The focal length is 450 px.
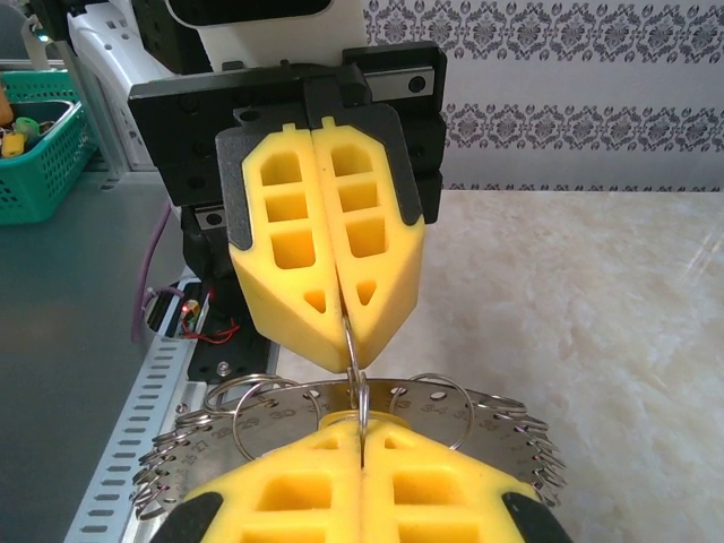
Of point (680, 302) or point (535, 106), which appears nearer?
point (680, 302)

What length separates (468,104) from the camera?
658 mm

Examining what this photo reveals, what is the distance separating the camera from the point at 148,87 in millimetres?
133

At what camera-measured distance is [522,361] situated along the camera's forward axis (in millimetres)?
435

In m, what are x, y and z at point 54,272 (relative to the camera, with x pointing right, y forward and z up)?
(-0.364, 0.521, 0.005)

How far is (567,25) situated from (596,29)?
0.04 meters

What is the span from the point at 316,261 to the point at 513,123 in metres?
0.66

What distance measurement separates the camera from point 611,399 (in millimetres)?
404

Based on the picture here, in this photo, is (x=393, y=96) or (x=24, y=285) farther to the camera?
(x=24, y=285)

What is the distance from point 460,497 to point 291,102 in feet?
0.39

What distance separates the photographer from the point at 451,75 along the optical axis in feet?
2.07

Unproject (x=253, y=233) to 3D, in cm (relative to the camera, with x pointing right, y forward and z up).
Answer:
(-2.7, 11.2, 1.1)

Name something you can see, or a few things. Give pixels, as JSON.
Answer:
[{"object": "keyring", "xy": [472, 415]}]

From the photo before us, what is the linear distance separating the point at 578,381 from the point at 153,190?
61.3 centimetres

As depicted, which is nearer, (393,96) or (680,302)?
(393,96)

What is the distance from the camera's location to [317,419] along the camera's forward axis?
0.434 ft

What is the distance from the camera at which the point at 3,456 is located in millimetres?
356

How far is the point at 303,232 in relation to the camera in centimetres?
11.3
